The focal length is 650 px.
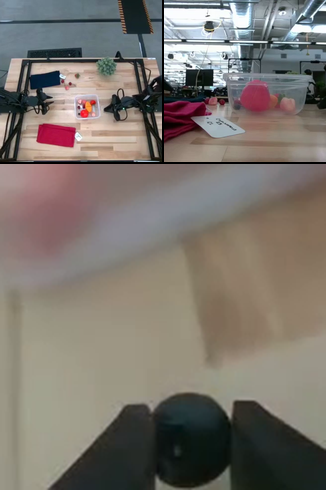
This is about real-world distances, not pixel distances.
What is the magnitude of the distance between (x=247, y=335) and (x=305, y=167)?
1.71 inches

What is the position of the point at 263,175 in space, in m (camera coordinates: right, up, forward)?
(0.023, 0.035, 0.150)

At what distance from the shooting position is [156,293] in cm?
15.3

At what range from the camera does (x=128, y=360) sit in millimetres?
144

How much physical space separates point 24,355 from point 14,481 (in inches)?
1.28

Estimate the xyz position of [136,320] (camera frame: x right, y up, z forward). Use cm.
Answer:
(-0.6, 0.2, 15.0)

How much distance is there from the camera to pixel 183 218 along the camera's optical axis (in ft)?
0.512

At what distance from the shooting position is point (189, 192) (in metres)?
0.149

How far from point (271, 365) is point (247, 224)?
0.041 meters

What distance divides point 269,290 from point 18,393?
0.203 feet

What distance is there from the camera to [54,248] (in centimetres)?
15.3

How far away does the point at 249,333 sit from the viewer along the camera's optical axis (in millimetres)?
138

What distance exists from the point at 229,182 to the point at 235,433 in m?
0.072

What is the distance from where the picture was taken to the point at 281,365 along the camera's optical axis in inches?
5.14

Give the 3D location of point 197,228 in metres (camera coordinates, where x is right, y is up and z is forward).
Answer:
(0.008, 0.024, 0.160)

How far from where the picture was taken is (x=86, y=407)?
0.140 metres

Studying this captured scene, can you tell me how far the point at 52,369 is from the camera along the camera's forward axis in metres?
0.150
